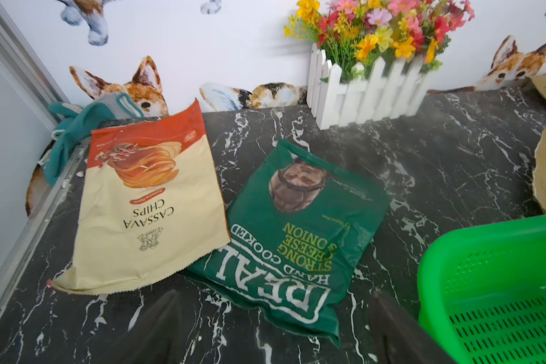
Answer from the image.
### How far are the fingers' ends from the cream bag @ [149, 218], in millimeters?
289 millimeters

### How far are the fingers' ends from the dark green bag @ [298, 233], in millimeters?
200 millimeters

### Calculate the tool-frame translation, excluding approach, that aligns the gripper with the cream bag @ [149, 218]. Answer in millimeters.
left by 174 millimeters / down by 116 millimeters

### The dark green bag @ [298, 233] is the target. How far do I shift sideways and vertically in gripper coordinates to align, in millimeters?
right by 25 millimeters / down by 110 millimeters

